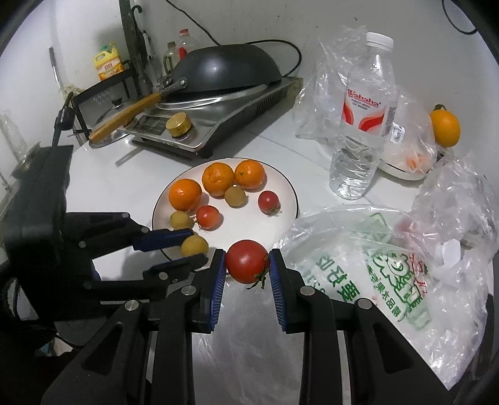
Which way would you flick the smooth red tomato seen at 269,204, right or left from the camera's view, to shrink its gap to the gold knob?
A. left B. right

A.

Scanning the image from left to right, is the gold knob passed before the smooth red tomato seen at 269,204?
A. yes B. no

A.

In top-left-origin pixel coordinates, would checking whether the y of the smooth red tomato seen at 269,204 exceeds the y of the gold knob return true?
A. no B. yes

B.

